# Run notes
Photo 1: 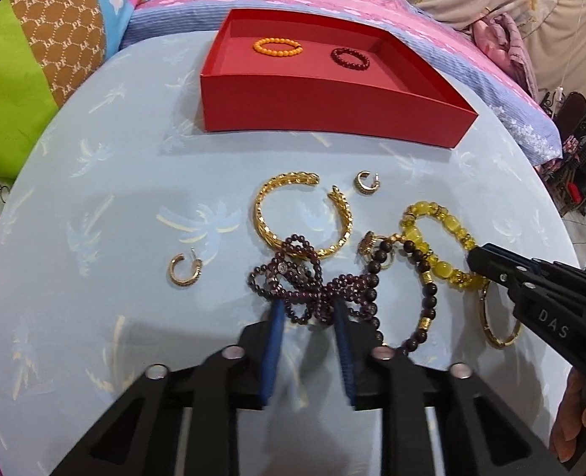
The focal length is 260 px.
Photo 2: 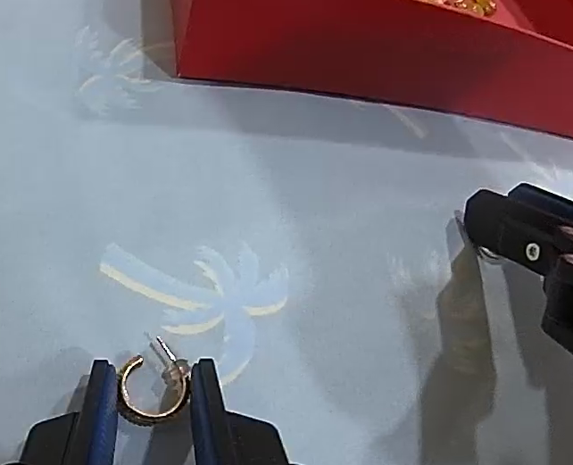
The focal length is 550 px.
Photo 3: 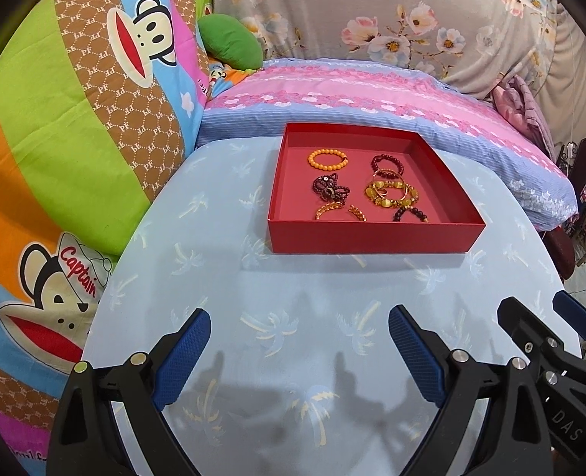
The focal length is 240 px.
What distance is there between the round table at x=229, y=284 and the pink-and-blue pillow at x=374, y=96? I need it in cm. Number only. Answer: 62.9
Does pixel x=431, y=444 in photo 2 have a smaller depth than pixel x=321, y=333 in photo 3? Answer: Yes
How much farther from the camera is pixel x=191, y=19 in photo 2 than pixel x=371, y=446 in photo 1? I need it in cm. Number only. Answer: 6.5
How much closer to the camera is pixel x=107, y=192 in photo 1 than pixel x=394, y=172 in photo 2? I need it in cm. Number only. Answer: 5.2
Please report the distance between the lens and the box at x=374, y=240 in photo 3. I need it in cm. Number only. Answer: 22.5
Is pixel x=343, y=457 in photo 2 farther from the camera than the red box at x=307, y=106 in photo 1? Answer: No
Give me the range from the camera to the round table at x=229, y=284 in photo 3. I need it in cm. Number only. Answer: 22.8
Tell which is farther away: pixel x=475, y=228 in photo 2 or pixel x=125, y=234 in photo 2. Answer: pixel x=475, y=228 in photo 2
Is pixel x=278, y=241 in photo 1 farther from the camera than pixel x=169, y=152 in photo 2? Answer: No
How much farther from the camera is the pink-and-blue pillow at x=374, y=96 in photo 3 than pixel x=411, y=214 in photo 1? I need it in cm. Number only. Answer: 38.6
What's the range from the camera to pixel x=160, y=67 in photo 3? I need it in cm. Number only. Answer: 29.6
